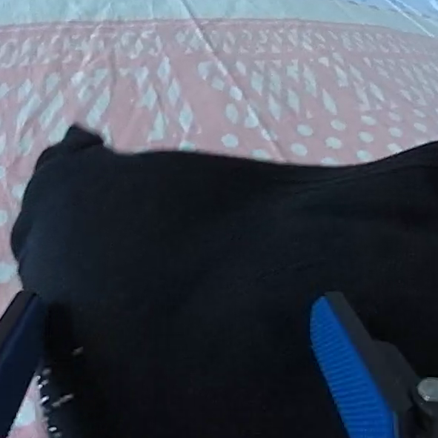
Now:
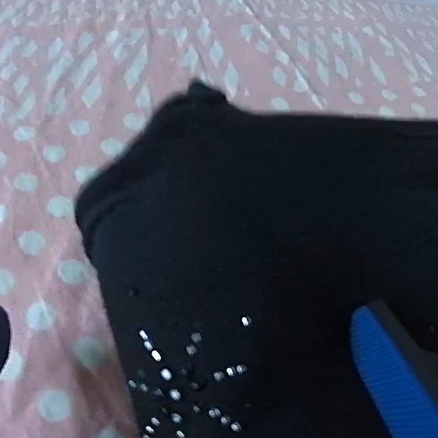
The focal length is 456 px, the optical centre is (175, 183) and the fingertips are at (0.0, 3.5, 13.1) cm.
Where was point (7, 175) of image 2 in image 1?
out of view
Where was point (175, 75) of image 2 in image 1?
[134, 116]
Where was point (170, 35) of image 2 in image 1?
[132, 76]
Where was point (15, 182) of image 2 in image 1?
out of view
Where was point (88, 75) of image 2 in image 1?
[54, 117]
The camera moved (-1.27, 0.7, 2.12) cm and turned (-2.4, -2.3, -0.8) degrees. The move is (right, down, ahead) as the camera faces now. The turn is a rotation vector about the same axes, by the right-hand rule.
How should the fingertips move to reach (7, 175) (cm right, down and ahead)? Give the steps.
Match in image 1: out of view, so can't triangulate
Depth ≈ 17.6 cm
Right of the camera ≈ -6.8 cm
Down from the camera ≈ -0.3 cm
From the fingertips = (right, down, depth) - fingertips = (-6.8, -0.3, 17.6) - (0.0, 3.5, 13.1) = (-6.8, -3.8, 4.5) cm
Would the fingertips close on that exact spot? no
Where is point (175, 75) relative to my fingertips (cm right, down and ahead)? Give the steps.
Match in image 1: (134, 116)
Lens distortion: small
Corrected for the turn = (134, 116) rotated by (2.4, 2.3, 0.8) degrees = (153, 96)
Disparity in x = 153 - 175 = -22 px
Pixels from centre = 153 - 175 = -22 px
Depth = (focal length * move right - pixels from centre * move ahead) / disparity = (456 * (-1.27) - (-22) * 2.12) / (-22) = (-579.12 - (-46.64)) / (-22) = -532.48 / (-22) = 24.2 cm
Right of the camera = (x - centre x) * depth / focal length = (175 - 175) * 24.2 / 456 = 0.0 cm
Down from the camera = (y - centre y) * depth / focal length = (75 - 183) * 24.2 / 456 = -5.7 cm
From the fingertips = (right, down, depth) - fingertips = (0.0, -5.7, 24.2) - (0.0, 3.5, 13.1) = (0.0, -9.2, 11.1) cm
Would the fingertips close on that exact spot? no
